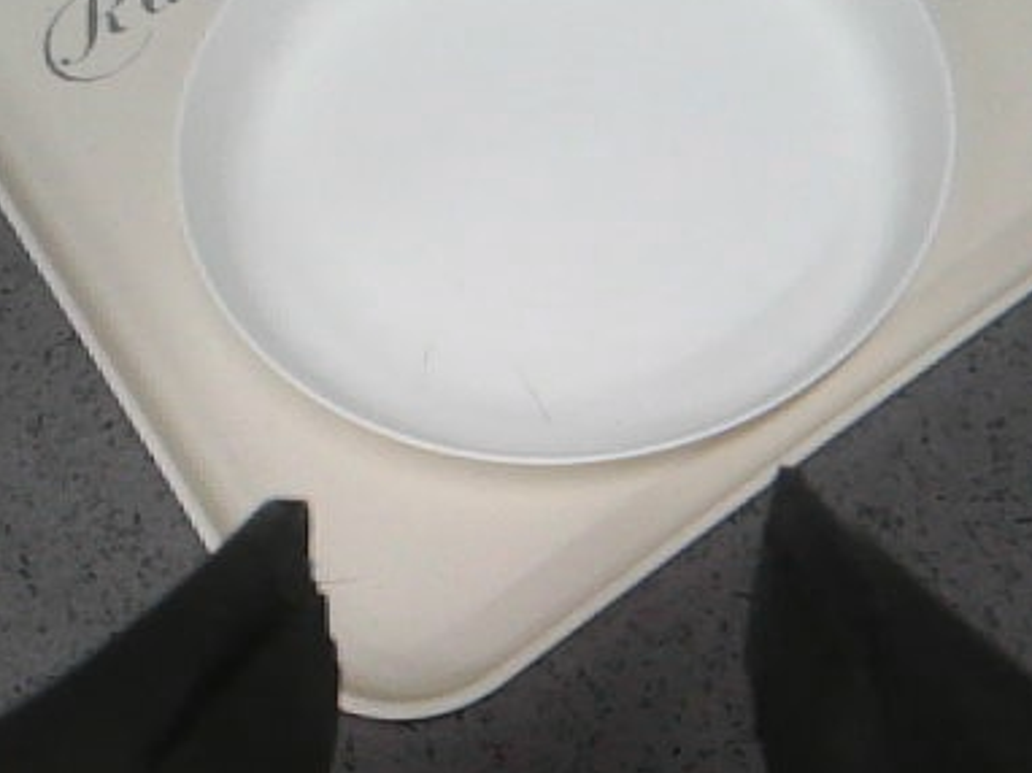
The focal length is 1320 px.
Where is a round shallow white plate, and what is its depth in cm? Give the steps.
Position in the image: (565, 133)
Opposite edges: (182, 145), (952, 145)
Size in pixels = 952 - 182 = 770 px
Physical size ≈ 18.2 cm
Distance from the camera = focal length × physical size / size in pixels = 1320 × 18.2 / 770 = 31.2 cm
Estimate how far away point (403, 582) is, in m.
0.28
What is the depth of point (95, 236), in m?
0.33
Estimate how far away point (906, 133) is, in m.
0.32
